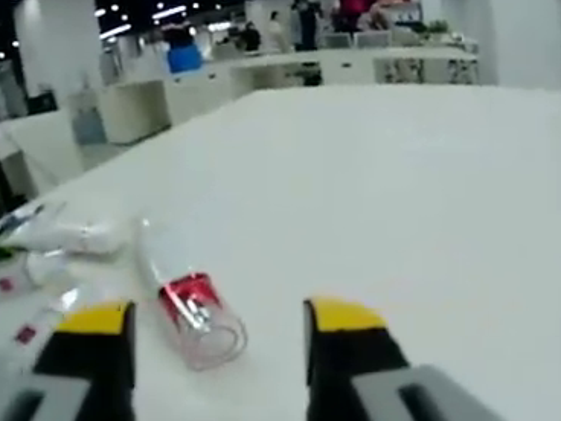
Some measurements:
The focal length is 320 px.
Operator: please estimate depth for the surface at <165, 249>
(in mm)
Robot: Approximately 231 mm.
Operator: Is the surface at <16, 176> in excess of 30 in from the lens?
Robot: Yes.
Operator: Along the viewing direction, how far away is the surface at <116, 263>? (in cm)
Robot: Approximately 28.0 cm.
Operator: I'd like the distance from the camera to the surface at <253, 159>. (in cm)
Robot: Approximately 48.3 cm.
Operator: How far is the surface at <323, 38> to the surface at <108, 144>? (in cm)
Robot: Approximately 301.0 cm.
